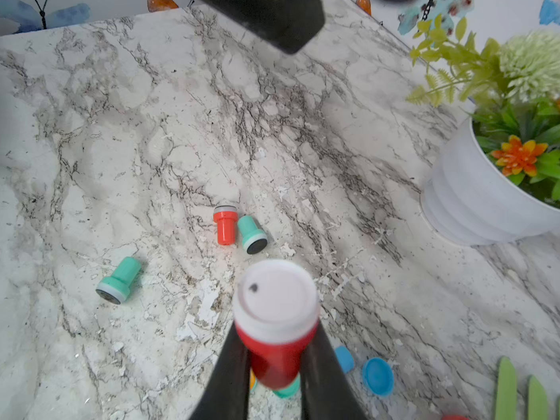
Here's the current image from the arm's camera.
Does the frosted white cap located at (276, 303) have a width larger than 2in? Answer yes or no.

No

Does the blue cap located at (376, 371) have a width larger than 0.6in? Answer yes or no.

Yes

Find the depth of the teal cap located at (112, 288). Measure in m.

Approx. 0.227m

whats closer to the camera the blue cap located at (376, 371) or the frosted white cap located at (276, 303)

The frosted white cap

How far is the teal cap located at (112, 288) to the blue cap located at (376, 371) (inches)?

Approx. 9.5in

